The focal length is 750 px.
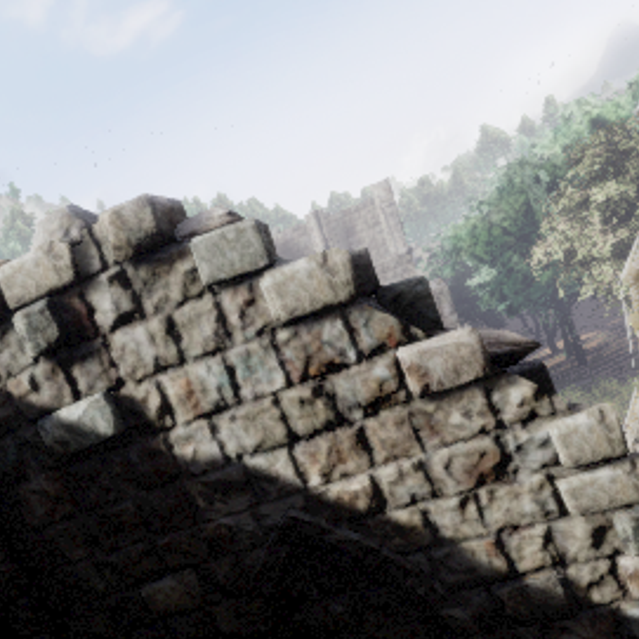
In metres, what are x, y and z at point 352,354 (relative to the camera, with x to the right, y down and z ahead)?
(0.23, 0.30, 5.87)

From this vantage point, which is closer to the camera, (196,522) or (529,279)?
(196,522)

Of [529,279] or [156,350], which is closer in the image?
[156,350]

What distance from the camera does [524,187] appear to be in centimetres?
3650

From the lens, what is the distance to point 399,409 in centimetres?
589

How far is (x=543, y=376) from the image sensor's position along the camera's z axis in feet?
20.4

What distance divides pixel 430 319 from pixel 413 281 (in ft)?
1.06

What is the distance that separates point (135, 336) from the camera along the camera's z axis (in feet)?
19.7

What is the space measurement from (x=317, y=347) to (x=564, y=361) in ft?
123

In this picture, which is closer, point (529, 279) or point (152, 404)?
point (152, 404)

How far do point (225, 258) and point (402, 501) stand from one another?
2325 mm

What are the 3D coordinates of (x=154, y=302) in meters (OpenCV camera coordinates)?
(-1.30, -0.10, 5.97)

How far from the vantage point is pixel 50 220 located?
6.09 m

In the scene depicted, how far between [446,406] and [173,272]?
2334mm

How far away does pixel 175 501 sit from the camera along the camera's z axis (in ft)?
20.1

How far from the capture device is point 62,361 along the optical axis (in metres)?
6.09

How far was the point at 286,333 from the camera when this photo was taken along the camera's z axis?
5.89 m

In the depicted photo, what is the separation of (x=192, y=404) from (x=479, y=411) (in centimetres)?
225

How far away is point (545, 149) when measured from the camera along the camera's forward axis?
4699 cm

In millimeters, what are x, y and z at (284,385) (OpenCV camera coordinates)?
(-291, 535, 5936)

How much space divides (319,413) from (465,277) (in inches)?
1813
